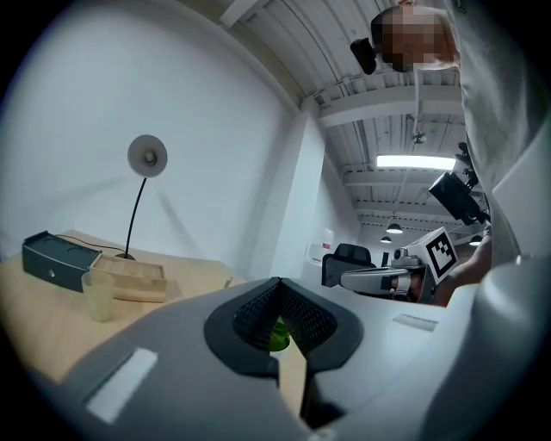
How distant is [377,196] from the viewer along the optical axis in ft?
11.558

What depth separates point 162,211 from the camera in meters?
0.608

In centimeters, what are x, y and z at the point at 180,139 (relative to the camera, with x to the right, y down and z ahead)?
(-59.4, -48.7, 61.9)

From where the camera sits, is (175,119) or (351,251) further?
(351,251)

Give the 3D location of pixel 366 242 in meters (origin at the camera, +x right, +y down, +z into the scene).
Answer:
(3.364, 0.920, 4.299)

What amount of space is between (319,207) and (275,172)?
1132mm

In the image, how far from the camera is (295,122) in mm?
1330

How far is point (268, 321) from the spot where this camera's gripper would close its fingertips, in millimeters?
40

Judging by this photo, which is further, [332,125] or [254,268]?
[332,125]

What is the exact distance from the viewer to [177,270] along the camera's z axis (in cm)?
51.3

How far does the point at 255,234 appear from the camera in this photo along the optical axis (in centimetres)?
115.1

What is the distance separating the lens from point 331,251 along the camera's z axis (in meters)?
1.589

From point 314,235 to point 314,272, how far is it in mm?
466

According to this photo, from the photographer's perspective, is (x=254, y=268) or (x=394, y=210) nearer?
(x=254, y=268)

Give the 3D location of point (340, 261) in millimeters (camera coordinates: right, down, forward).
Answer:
(592, 404, 1109)

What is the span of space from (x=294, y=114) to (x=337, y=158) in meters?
1.426

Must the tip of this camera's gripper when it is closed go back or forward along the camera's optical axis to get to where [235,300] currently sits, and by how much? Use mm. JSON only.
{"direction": "back", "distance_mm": 44}

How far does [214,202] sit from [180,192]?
23.9cm

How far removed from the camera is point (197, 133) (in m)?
0.688

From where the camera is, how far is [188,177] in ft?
2.313

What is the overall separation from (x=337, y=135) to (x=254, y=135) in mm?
1713

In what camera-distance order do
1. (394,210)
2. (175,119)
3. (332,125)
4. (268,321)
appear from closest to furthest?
(268,321), (175,119), (332,125), (394,210)

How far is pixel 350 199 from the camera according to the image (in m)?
3.654

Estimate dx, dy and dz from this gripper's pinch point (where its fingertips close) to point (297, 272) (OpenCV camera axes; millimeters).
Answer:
(207, 518, 1182)

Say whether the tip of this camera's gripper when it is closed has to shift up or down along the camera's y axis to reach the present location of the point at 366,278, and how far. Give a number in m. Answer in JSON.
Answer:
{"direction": "down", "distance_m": 0.029}

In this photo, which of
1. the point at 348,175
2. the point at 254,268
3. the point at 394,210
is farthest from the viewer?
the point at 394,210

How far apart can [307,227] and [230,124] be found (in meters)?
1.188
